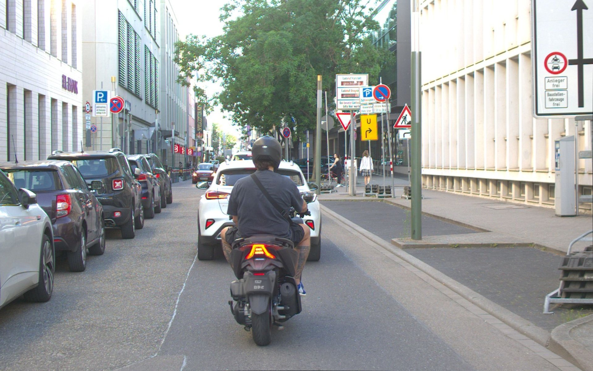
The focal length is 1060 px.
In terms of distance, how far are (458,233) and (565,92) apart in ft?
32.1

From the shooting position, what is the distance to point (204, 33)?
204ft

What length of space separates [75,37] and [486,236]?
2585 centimetres

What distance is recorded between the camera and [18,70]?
30.2 meters

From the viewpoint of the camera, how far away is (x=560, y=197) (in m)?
25.7

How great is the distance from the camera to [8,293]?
9.24 meters

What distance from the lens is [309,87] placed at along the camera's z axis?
57619 mm

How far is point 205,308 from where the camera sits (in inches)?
426

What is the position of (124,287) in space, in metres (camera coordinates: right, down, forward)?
(-2.02, 1.24, 12.51)

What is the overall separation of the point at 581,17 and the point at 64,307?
20.3 ft

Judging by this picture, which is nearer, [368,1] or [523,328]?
[523,328]

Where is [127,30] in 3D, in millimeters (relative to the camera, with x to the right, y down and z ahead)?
(-9058, -8171, 57429)

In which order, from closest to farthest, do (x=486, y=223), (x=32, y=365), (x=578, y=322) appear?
(x=32, y=365), (x=578, y=322), (x=486, y=223)

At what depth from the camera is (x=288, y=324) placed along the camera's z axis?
8526 millimetres

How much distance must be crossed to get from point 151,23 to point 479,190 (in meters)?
43.7

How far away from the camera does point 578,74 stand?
11.1 metres

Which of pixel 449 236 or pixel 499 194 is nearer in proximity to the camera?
pixel 449 236

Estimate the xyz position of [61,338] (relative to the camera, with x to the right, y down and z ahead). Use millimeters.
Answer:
(-2006, 1340, 9126)

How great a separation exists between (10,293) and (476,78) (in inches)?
1028

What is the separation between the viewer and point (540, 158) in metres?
27.2

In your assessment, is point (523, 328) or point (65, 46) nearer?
point (523, 328)

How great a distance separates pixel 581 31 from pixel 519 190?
19.0m

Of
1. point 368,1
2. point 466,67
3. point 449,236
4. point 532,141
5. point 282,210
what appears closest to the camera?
point 282,210
